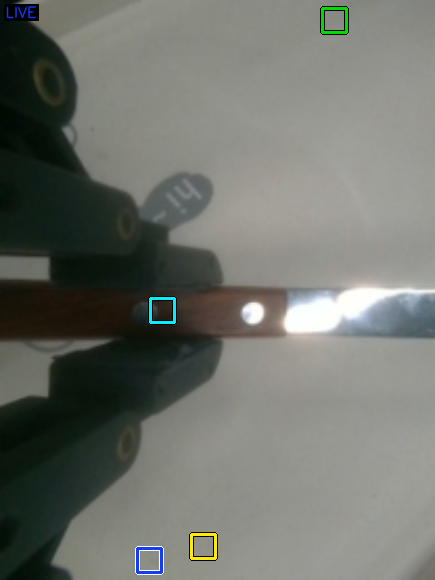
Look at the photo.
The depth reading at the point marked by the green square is 177 mm.
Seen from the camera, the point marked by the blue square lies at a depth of 145 mm.
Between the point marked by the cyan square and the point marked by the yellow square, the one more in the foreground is the point marked by the cyan square.
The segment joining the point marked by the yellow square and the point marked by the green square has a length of 229 mm.
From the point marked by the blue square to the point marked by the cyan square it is 109 mm.
